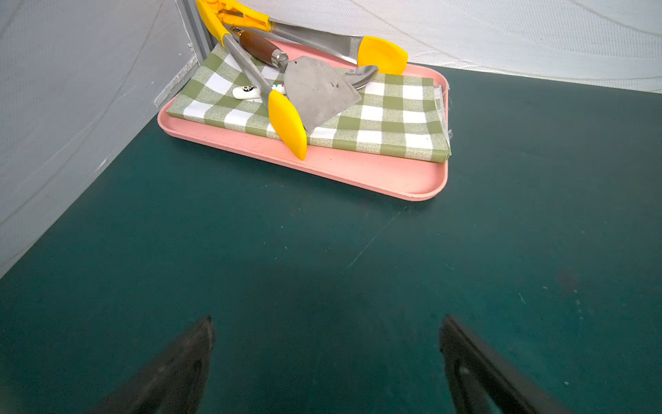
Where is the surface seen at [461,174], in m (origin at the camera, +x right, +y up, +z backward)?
(0.131, 0.025, -0.228)

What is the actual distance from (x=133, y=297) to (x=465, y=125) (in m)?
0.351

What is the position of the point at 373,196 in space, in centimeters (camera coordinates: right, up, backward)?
(4.1, 0.5, -21.1)

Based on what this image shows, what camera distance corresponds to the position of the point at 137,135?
26.4 cm

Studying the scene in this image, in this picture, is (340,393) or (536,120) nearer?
(340,393)

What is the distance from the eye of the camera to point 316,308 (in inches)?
6.26

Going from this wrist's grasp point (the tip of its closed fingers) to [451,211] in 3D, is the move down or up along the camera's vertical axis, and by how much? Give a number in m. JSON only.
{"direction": "up", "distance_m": 0.043}

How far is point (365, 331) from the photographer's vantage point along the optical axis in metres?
0.152

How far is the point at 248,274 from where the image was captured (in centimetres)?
17.2

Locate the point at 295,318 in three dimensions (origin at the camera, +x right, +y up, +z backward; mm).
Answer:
(-22, -73, -155)

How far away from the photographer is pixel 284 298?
16.3cm

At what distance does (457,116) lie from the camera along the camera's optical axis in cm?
28.1

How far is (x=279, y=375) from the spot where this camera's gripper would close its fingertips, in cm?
7.0

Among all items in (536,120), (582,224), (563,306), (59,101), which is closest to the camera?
(563,306)

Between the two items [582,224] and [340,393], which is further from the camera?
[582,224]

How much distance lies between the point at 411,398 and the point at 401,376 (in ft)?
0.036

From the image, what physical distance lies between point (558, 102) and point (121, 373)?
1.659 feet

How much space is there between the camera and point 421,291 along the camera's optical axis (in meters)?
0.166

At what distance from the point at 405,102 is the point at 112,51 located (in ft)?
1.117

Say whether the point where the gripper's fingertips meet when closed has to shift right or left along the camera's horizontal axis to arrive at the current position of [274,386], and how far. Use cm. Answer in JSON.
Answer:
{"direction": "left", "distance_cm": 3.2}

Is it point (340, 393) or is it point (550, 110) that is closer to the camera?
point (340, 393)

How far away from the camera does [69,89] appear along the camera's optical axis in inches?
9.03

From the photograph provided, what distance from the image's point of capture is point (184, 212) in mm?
203

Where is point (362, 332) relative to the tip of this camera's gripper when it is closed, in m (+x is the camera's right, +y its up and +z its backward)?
(0.022, -0.029, -0.056)

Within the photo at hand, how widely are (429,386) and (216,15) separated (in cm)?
44.5

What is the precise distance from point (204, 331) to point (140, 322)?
0.105m

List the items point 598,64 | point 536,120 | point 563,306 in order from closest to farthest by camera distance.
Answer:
point 563,306, point 536,120, point 598,64
